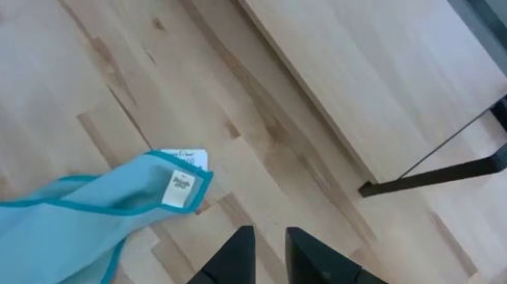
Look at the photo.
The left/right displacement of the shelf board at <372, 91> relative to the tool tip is 12.2 centimetres right.
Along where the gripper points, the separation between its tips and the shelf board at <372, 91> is 27.4 centimetres.
